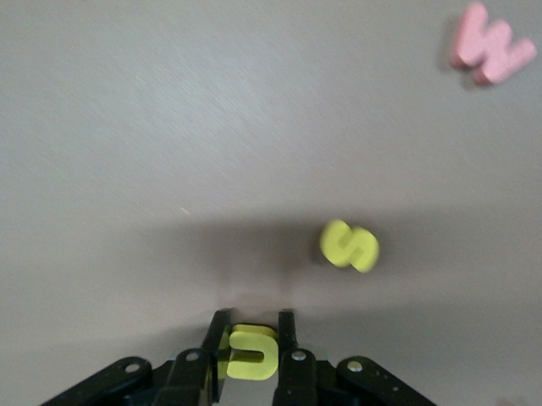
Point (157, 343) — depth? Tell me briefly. Depth: 16.1cm.
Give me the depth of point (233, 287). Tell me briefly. Looks like 15.9cm.
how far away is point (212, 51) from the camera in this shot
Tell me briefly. It's roughly 14.8cm from the lens.
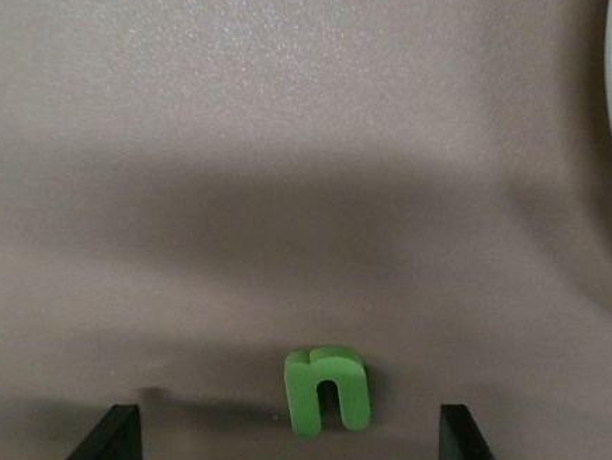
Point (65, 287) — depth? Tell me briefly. Depth: 15.4cm.
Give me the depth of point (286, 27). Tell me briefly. Looks like 14.2cm.
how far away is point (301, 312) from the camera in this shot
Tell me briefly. It's roughly 15.9cm from the lens.
